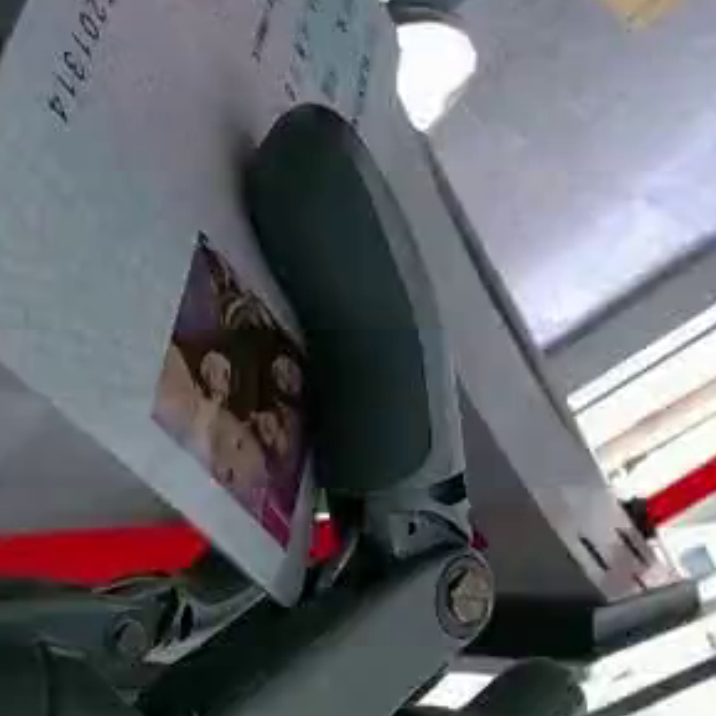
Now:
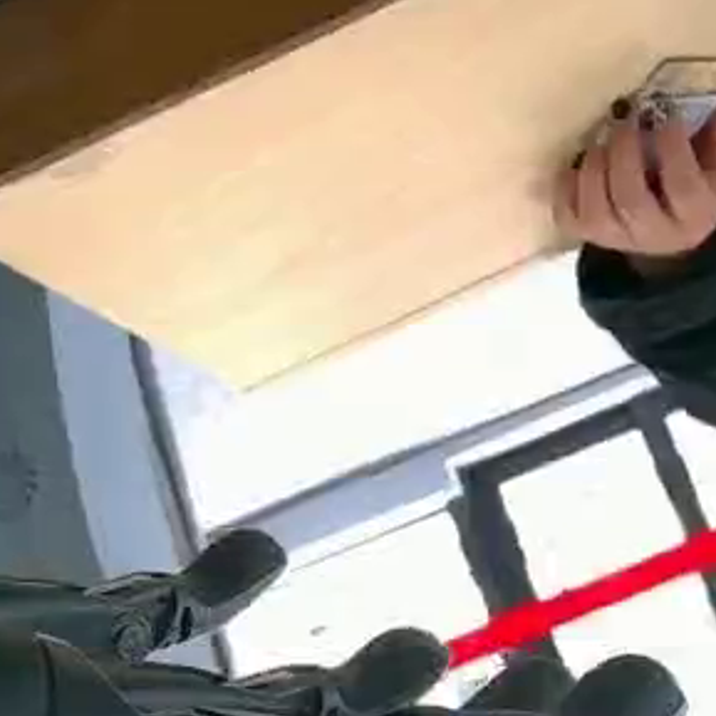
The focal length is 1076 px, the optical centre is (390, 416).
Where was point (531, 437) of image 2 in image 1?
out of view
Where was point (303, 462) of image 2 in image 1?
[596, 275]
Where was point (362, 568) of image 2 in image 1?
[674, 379]
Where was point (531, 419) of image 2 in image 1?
out of view
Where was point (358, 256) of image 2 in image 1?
out of view
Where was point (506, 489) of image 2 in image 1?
out of view
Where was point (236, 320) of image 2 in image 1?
out of view
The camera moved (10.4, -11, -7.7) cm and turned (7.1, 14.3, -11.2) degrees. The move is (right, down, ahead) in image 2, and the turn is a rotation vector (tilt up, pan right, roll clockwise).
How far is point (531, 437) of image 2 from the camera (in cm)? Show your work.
Match in image 1: out of view, so can't triangulate
Depth: about 351.2 cm
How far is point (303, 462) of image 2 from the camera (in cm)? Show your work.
Match in image 1: (596, 275)
Lens distortion: small
Without the rotation = (596, 275) rotated by (-7.1, -14.3, 11.2) degrees = (336, 426)
Disparity in y = 426 - 462 = -36 px
Pixels from centre = 426 - 416 = 10 px
Depth = (focal length * move down - pixels from centre * move ahead) / disparity = (1076 * (-11) - 10 * (-7.7)) / (-36) = (-11836 - (-77)) / (-36) = -11759 / (-36) = 326.6 cm
